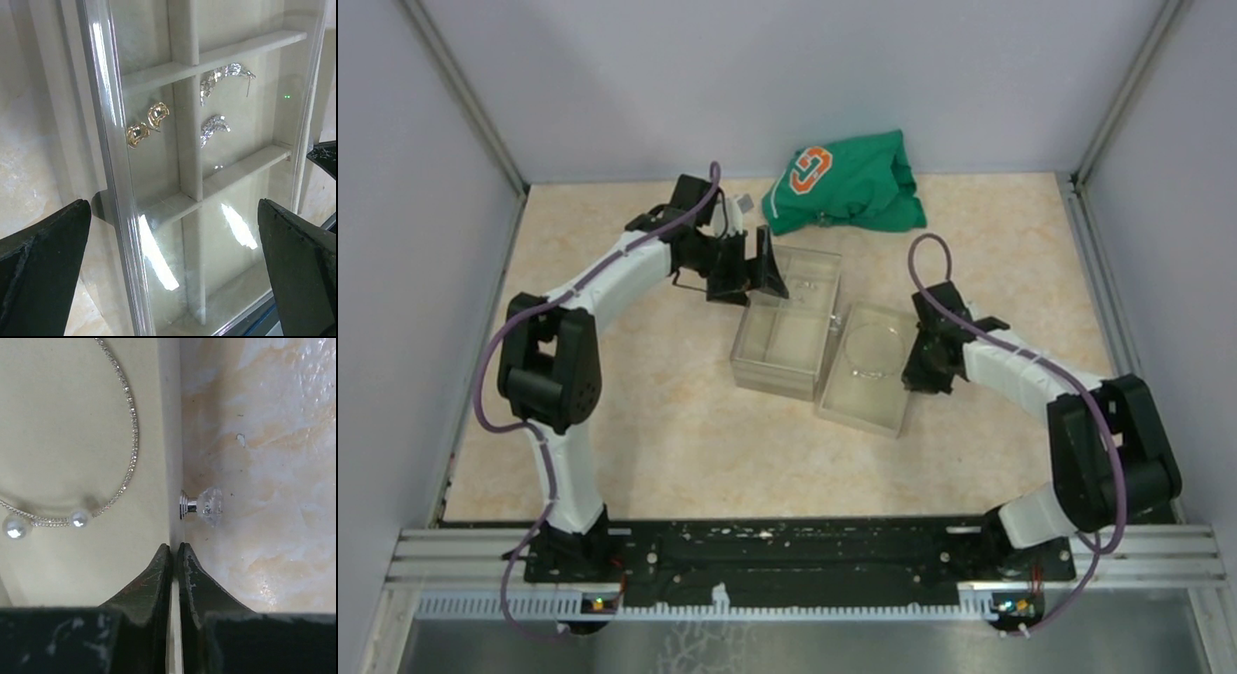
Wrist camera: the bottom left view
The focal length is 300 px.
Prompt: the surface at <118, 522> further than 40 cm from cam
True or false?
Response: False.

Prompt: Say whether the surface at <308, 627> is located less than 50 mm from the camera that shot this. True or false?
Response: True.

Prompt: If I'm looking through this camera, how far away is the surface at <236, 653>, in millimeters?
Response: 30 mm.

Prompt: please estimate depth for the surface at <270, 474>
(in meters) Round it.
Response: 0.14 m.

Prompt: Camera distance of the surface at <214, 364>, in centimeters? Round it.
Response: 12 cm.

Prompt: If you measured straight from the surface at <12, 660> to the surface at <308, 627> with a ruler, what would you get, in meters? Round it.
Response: 0.03 m.

